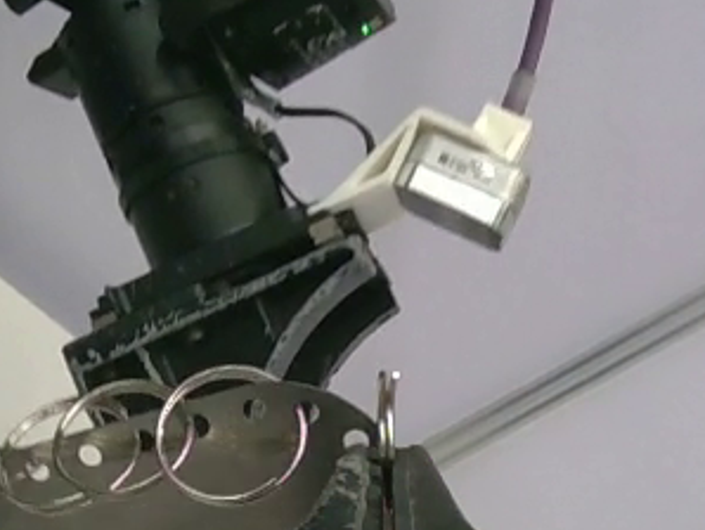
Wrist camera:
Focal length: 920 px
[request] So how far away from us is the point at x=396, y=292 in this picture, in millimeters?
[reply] Roughly 952 millimeters.
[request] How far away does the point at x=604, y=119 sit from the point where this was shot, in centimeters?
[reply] Roughly 86.2 centimeters.
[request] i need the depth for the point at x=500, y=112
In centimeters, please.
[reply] Roughly 33.2 centimeters.
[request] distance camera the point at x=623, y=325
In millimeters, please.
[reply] Roughly 1014 millimeters.
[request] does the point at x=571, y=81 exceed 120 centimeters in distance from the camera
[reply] No.
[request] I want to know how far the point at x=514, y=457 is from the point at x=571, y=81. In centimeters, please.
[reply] Roughly 42.7 centimeters.
